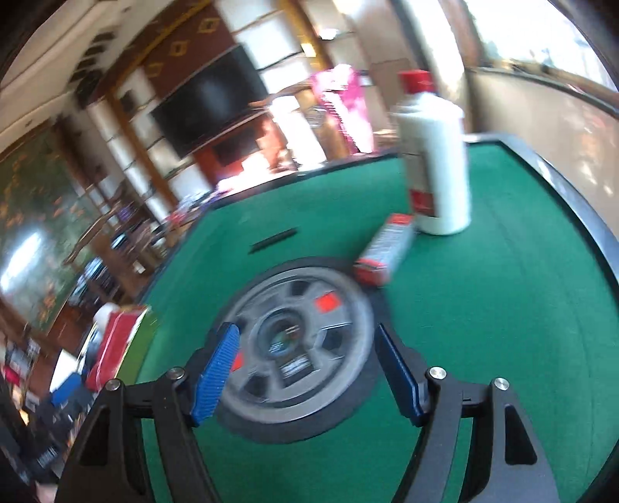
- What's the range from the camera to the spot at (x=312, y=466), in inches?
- 5.4 inches
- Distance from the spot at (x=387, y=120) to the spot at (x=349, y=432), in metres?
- 2.045 metres
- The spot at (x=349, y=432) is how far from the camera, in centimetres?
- 15.0 centimetres
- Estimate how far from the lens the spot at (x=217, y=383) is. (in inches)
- 3.1 inches
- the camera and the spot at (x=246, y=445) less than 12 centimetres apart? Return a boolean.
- false
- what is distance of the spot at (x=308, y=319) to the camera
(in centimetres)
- 24.9 centimetres
